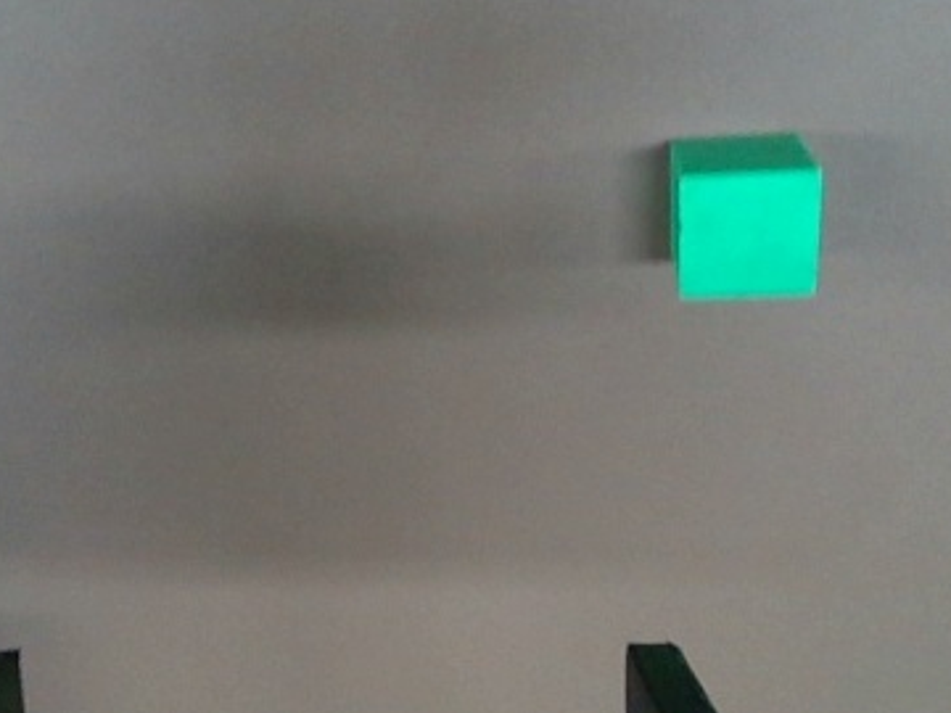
Quick one: is the gripper right or left of the green cube near (743, 194) in the frame?
left

Is 7 cm of forward travel too little to carry the fingertips to the point where they line up with the green cube near (743, 194)? (Y/N)
Y

